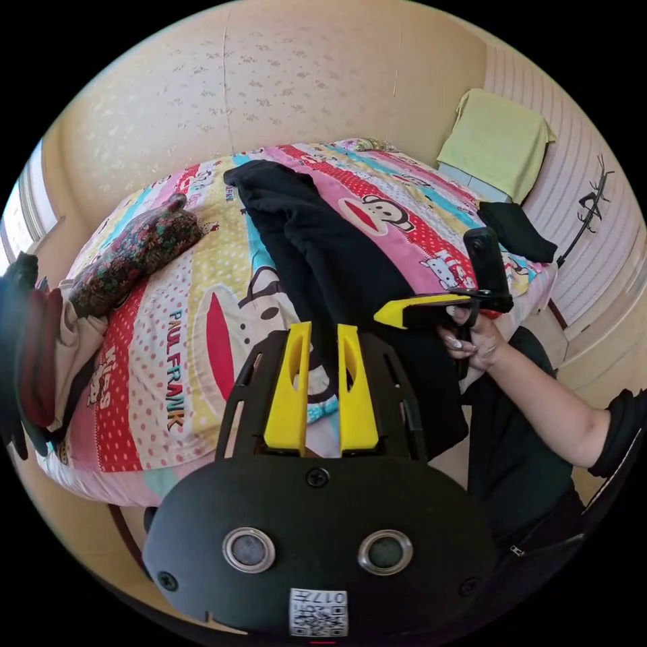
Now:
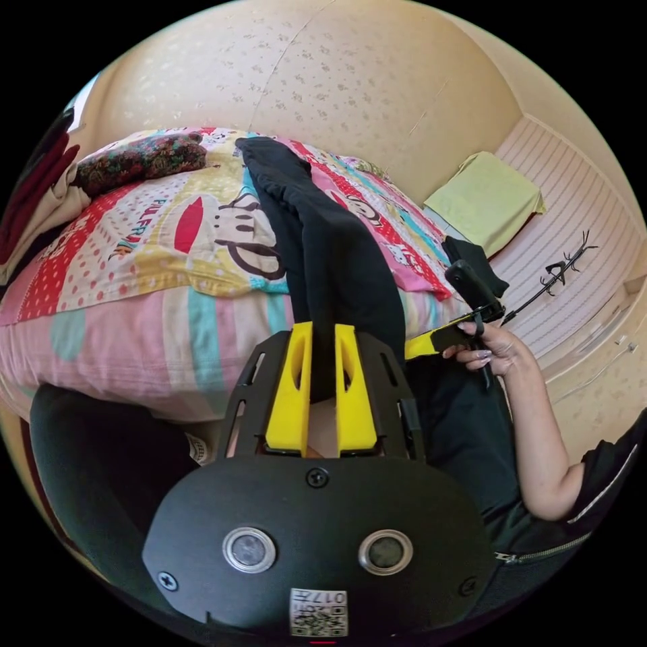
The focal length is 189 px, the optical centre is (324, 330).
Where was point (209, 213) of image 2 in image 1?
[233, 321]
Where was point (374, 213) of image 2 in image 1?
[400, 212]
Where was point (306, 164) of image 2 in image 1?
[306, 177]
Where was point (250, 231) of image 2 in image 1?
hidden
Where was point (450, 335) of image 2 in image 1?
moved
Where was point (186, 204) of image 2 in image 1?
[204, 313]
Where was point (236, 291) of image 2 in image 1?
hidden
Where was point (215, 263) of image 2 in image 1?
hidden
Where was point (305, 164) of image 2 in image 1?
[304, 177]
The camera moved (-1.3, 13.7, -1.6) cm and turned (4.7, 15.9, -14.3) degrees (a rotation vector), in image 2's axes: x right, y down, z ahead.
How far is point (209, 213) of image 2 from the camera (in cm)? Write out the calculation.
In image 1: (233, 321)
Lens distortion: too large to triangulate
Depth ≈ 21.7 cm
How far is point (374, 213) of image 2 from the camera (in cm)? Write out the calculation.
In image 1: (400, 212)
Lens distortion: too large to triangulate
Depth ≈ 55.4 cm
